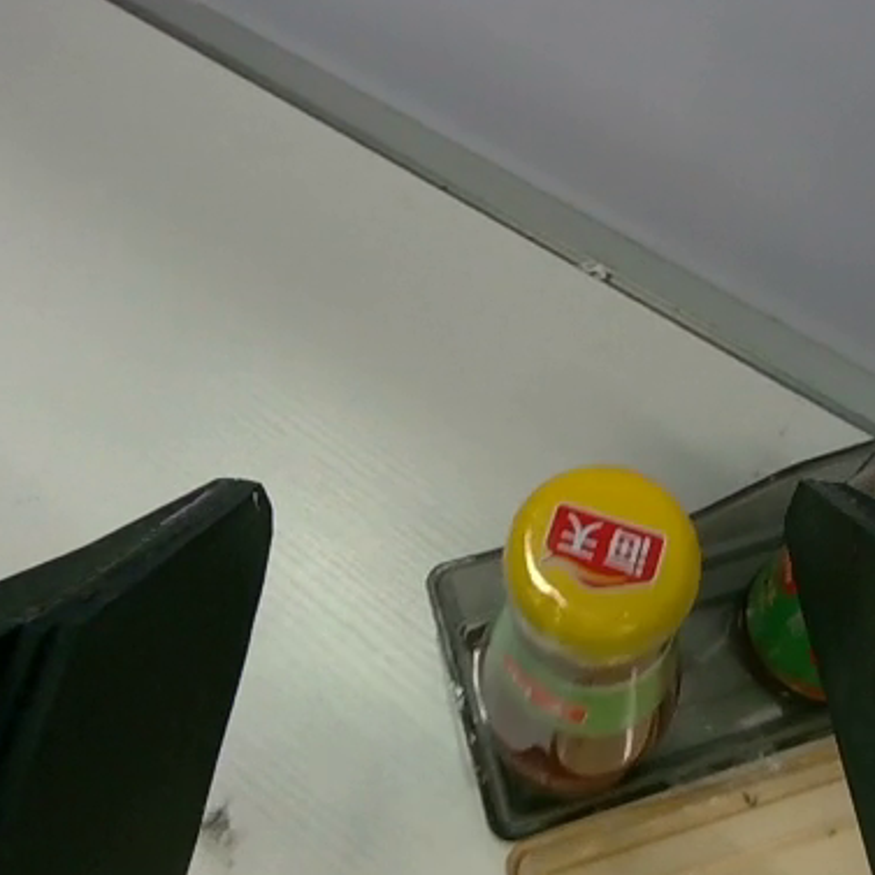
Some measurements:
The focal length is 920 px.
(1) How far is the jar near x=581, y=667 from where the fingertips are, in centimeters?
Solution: Approx. 3.2cm
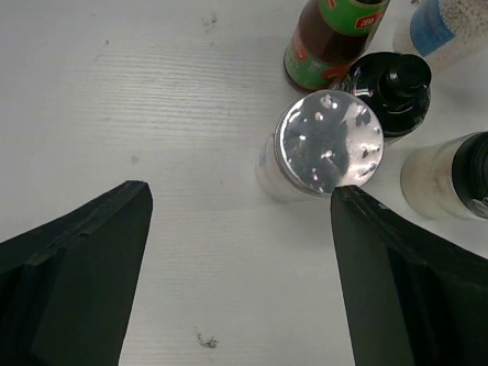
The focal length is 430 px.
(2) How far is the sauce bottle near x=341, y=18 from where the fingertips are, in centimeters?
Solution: Approx. 14.4cm
